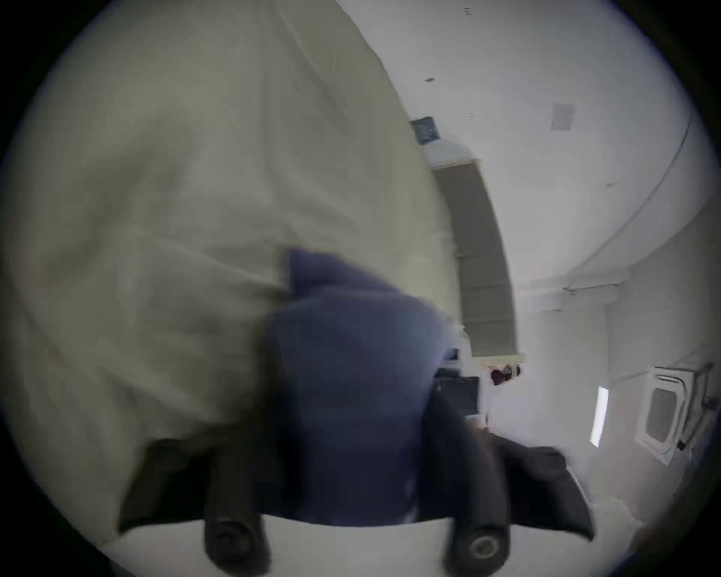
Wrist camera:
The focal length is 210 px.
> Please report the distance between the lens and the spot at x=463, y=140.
Approximately 982 millimetres
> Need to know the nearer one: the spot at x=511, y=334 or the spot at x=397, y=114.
The spot at x=397, y=114
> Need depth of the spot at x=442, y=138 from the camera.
Approximately 996 millimetres
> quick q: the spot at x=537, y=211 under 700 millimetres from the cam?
No
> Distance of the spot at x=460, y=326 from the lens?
Approximately 871 millimetres
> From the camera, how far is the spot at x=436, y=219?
Approximately 664 millimetres
